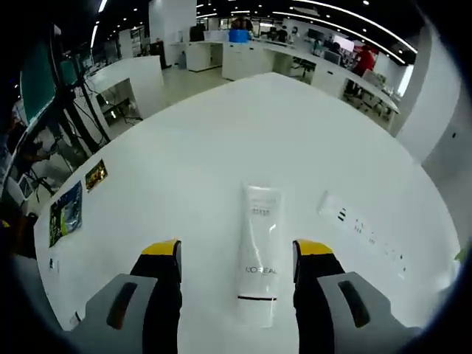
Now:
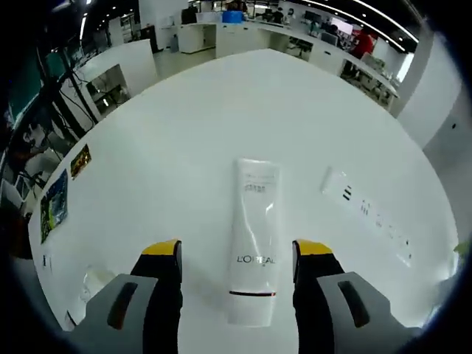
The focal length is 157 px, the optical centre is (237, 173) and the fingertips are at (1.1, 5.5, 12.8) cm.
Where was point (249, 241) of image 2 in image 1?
[255, 255]
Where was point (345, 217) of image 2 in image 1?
[340, 236]
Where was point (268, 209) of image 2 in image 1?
[271, 229]
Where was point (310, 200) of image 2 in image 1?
[308, 220]
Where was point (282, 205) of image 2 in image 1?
[283, 224]
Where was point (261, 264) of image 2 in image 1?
[265, 274]
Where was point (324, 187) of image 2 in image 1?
[320, 208]
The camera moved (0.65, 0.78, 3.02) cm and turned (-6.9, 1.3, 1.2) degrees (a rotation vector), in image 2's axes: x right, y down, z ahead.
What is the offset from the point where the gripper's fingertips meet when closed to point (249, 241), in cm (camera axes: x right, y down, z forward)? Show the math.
In image 1: (255, 255)
Lens distortion: small
With the camera's turn undone = (255, 255) rotated by (6.9, -1.3, -1.2) degrees = (252, 232)
Disparity in y = 232 - 241 = -9 px, too small to triangulate
Depth ≈ 15.0 cm
Right of the camera ≈ 1.2 cm
Down from the camera ≈ 7.0 cm
Offset = (right, down, depth) - fingertips = (1.2, 7.0, 15.0) - (1.1, 5.5, 12.8) = (0.1, 1.5, 2.2) cm
Between the fingers? no
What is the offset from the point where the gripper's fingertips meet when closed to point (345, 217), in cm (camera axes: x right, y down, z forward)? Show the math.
In image 1: (340, 236)
Lens distortion: too large to triangulate
Depth ≈ 16.5 cm
Right of the camera ≈ 14.4 cm
Down from the camera ≈ 5.9 cm
Offset = (right, down, depth) - fingertips = (14.4, 5.9, 16.5) - (1.1, 5.5, 12.8) = (13.3, 0.4, 3.7) cm
Between the fingers? no
